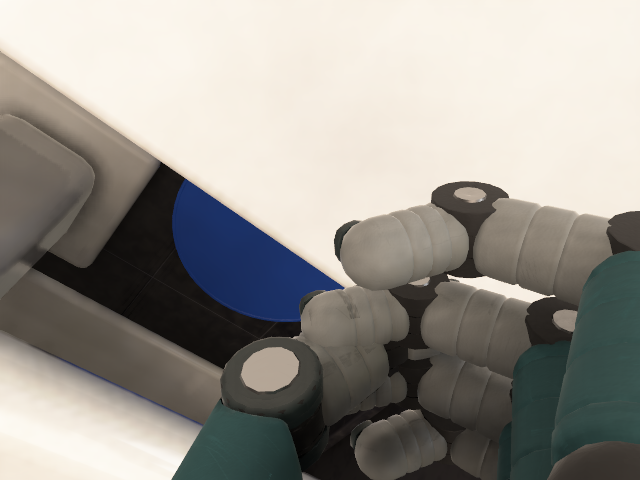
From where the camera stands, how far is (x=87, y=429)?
32.8cm

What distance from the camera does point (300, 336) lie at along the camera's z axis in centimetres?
10.7

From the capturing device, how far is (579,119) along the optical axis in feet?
0.655

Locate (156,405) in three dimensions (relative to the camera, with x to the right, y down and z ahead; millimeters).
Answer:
(-145, 147, 383)

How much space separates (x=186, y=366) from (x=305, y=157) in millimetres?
1122

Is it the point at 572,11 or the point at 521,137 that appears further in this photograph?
the point at 521,137

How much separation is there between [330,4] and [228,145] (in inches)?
2.95

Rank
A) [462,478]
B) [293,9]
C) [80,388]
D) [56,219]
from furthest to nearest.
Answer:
[462,478]
[56,219]
[80,388]
[293,9]

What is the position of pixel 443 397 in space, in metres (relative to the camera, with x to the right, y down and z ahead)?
(0.031, 0.040, 0.109)

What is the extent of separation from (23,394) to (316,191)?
0.893 ft

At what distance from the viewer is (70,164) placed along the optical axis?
0.968 meters

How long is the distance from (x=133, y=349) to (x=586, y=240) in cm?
124.8

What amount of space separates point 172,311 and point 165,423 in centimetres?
106.4

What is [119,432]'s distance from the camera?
34.0 centimetres

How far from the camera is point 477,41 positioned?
0.596ft

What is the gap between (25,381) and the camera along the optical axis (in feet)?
1.044

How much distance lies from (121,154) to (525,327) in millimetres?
1113

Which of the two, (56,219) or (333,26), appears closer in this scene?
(333,26)

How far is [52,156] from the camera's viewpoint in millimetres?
947

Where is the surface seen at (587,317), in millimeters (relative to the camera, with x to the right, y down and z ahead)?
(39, 11, 64)

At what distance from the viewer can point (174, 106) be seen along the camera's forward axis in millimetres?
193

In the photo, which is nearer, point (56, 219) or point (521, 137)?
point (521, 137)

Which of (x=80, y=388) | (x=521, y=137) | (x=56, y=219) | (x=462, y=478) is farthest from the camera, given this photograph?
(x=462, y=478)
